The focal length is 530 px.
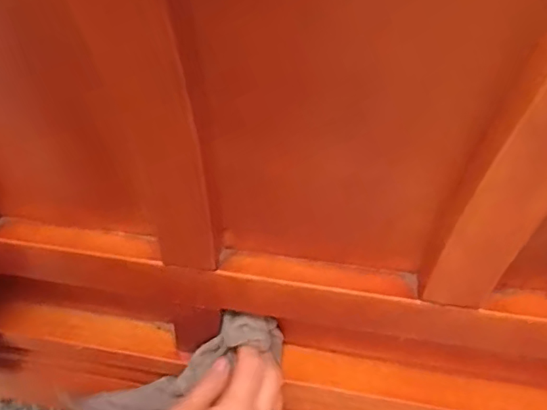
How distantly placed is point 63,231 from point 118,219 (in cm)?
4.4

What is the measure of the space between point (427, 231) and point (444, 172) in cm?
4.5

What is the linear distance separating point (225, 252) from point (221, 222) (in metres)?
0.027

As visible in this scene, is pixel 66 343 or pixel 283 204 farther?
pixel 66 343

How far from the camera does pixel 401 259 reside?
14.09 inches

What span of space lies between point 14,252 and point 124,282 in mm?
86

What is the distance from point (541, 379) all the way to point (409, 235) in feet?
0.678

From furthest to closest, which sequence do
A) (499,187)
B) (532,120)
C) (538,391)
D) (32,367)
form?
(32,367)
(538,391)
(499,187)
(532,120)

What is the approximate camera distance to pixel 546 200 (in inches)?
10.25

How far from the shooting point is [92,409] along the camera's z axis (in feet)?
1.643

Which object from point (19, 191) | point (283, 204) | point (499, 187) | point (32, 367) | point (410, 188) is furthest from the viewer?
point (32, 367)

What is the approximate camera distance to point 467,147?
290mm

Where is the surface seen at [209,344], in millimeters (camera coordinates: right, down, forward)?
(-53, 114, 423)

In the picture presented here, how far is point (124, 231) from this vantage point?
388 millimetres

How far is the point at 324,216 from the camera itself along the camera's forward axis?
0.340 m

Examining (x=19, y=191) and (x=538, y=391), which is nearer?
(x=19, y=191)

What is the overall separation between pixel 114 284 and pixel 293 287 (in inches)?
5.61

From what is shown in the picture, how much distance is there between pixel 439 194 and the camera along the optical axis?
1.007 feet

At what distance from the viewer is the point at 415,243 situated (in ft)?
1.119

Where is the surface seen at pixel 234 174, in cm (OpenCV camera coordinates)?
(-2.5, -1.8, 33.3)

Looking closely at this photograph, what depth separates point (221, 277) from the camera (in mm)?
369

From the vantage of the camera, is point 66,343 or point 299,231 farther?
point 66,343

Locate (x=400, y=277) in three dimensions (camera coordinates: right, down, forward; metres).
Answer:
(0.086, 0.050, 0.367)
